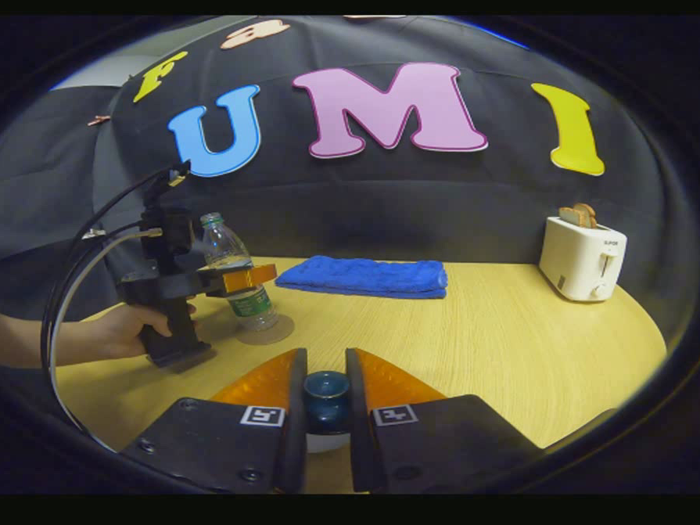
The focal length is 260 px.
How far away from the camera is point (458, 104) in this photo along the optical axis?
0.388 m

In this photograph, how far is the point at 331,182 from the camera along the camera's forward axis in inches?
21.82

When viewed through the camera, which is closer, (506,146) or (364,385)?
(364,385)

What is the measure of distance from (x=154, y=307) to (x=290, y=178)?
18.68 inches

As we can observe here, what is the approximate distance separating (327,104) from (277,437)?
1.983ft

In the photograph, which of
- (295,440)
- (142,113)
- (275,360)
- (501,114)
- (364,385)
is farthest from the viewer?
(142,113)

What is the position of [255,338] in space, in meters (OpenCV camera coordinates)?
(-0.146, 0.136, 0.355)

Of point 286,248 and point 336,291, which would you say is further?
point 286,248

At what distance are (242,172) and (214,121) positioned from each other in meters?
0.199

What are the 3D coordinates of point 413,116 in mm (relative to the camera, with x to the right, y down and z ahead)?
(142, -344, 431)

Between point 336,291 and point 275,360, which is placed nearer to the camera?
point 275,360

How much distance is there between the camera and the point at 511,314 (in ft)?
1.177

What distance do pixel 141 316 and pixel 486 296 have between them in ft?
1.755

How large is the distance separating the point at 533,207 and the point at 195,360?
0.755m

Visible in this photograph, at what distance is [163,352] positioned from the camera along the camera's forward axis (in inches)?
8.00

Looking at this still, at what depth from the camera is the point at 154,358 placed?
0.197 meters

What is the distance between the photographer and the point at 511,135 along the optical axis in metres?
0.391

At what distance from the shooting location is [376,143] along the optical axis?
483 mm

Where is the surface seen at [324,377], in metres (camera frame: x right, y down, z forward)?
(-0.011, 0.063, 0.108)

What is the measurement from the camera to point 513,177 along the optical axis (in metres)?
0.442

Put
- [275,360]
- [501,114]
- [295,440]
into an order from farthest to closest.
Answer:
[501,114] → [275,360] → [295,440]

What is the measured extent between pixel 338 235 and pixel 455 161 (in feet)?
1.157

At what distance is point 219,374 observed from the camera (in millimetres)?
270
